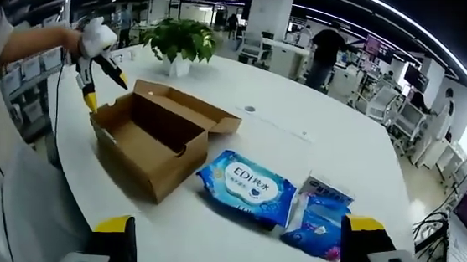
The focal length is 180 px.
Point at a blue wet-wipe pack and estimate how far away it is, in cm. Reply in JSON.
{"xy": [241, 184], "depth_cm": 32.1}
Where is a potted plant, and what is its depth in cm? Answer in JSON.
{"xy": [179, 40], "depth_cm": 65.4}
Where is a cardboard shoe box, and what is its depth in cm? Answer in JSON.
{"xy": [156, 127], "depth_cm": 43.4}
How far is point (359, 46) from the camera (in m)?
4.342
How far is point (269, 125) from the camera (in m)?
0.569
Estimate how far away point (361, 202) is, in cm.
36.3
